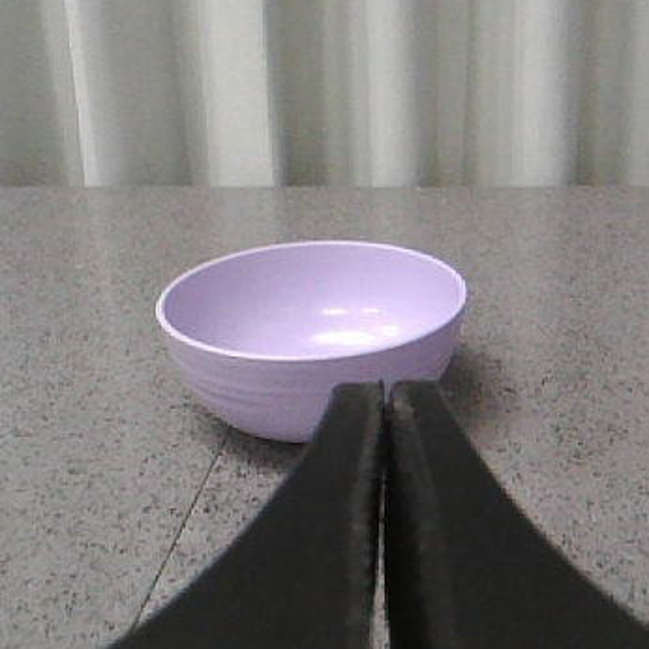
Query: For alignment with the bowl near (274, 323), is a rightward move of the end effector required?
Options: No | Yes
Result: No
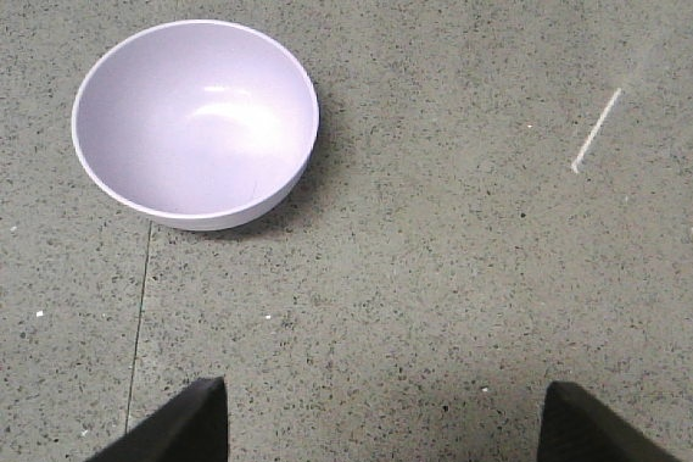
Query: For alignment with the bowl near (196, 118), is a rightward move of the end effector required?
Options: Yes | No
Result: No
